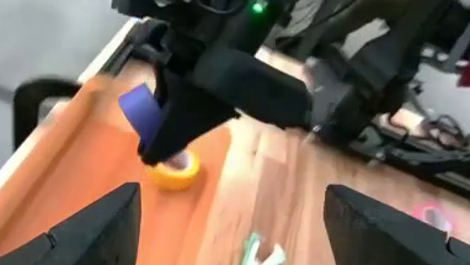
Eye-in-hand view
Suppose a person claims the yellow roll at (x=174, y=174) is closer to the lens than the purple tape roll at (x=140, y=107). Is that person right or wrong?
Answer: wrong
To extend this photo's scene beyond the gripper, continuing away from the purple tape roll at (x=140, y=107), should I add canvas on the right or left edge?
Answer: right
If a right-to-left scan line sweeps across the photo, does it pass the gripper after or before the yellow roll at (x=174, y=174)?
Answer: before
